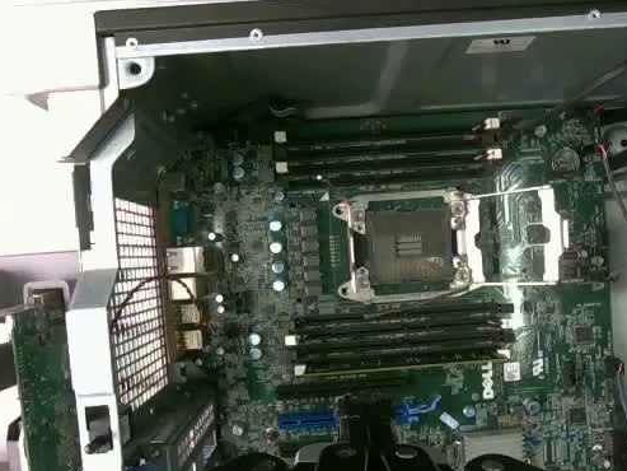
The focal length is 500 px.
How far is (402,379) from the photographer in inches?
13.47

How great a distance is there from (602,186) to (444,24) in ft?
0.703

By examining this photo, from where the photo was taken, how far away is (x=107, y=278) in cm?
21.6

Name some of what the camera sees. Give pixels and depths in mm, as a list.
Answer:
- gpu (42, 421): 304 mm
- motherboard (416, 340): 343 mm
- open CPU socket (406, 243): 347 mm

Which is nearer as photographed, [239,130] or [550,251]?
[550,251]

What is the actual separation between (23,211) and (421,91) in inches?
11.71

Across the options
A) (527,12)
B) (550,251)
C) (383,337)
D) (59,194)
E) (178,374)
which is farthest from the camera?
(59,194)

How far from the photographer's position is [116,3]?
0.683ft

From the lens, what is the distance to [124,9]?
0.207 metres

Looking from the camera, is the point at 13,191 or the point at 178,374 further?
the point at 13,191

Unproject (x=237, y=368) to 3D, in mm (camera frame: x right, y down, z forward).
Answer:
(-53, 94, 349)

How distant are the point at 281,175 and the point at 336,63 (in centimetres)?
10.9

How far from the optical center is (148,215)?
30.8cm

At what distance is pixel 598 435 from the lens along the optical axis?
339 mm

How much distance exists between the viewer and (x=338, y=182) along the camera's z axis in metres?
0.351

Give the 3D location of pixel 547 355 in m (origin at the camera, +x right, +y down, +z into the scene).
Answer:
(0.167, 0.085, 0.342)

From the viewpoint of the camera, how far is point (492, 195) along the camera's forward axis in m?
0.324

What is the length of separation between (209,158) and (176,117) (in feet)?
0.232
